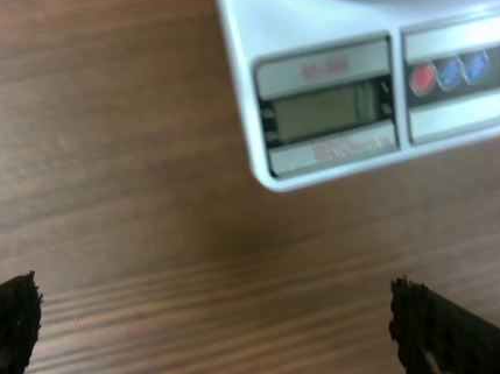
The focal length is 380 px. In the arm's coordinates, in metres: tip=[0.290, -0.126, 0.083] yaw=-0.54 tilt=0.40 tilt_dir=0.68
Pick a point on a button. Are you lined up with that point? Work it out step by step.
Button: pixel (423, 82)
Where the gripper would land: (193, 216)
Offset right in the image ~ 0.109 m
Offset up in the image ~ 0.067 m
Image right, in the arm's axes = (cos(yaw), sin(yaw)) = (cos(-0.54), sin(-0.54)) = (0.858, -0.514)
Image up, in the arm's axes = (-sin(yaw), cos(yaw)) = (0.514, 0.858)
Move = offset right * image right + offset up * image up = 0.109 * (0.858, -0.514) + 0.067 * (0.514, 0.858) = (0.128, 0.001) m
New position = tip + move = (0.290, -0.126) + (0.128, 0.001) = (0.418, -0.125) m
Length of the move = sqrt(0.128**2 + 0.001**2) = 0.128 m
Lined up (within 0.02 m)? 0.128 >= 0.02, so no
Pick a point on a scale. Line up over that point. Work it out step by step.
Scale: pixel (379, 41)
Where the gripper would land: (193, 216)
Offset right in the image ~ 0.084 m
Offset up in the image ~ 0.084 m
Image right, in the arm's axes = (cos(yaw), sin(yaw)) = (cos(-0.54), sin(-0.54)) = (0.858, -0.514)
Image up, in the arm's axes = (-sin(yaw), cos(yaw)) = (0.514, 0.858)
Move = offset right * image right + offset up * image up = 0.084 * (0.858, -0.514) + 0.084 * (0.514, 0.858) = (0.115, 0.029) m
New position = tip + move = (0.290, -0.126) + (0.115, 0.029) = (0.405, -0.097) m
Length of the move = sqrt(0.115**2 + 0.029**2) = 0.119 m
Already lined up (within 0.02 m)? 0.119 >= 0.02, so no
